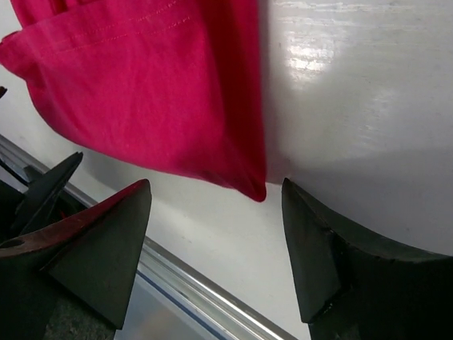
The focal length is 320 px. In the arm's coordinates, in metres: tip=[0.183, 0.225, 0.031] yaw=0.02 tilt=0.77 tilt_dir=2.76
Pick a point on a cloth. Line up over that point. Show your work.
Cloth: pixel (134, 52)
Spot straight below the gripper: (216, 187)
Offset right in the image ≈ -0.061 m
Offset up in the image ≈ 0.050 m
Image right, in the arm's axes = (cos(yaw), sin(yaw)) = (cos(0.02), sin(0.02)) = (1.000, 0.020)
Image up, in the arm's axes = (-sin(yaw), cos(yaw)) = (-0.020, 1.000)
Move = offset right × image right + offset up × image up = -0.061 × (1.000, 0.020) + 0.050 × (-0.020, 1.000) = (-0.062, 0.049) m
New position = tip + move = (0.183, 0.225) + (-0.062, 0.049) = (0.121, 0.274) m
Distance to move = √((-0.062)² + 0.049²) = 0.079 m
Already lined up (within 0.02 m)? 0.079 ≥ 0.02, so no
